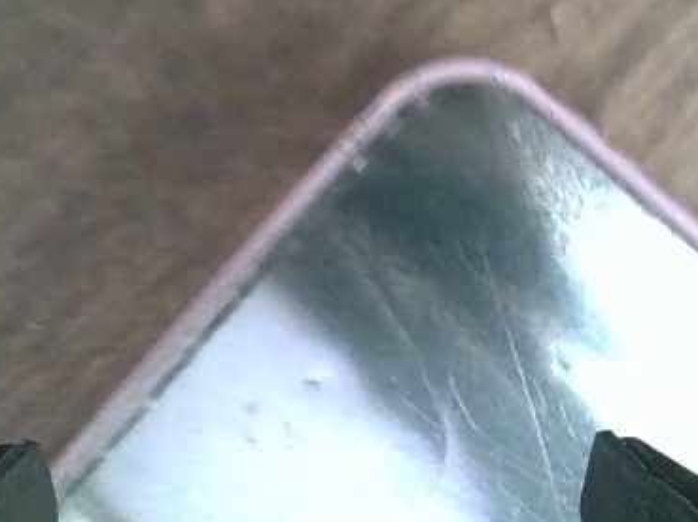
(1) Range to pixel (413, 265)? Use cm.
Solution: 14.6 centimetres.
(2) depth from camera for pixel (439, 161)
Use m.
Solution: About 0.141 metres.
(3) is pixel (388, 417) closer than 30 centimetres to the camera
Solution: Yes.
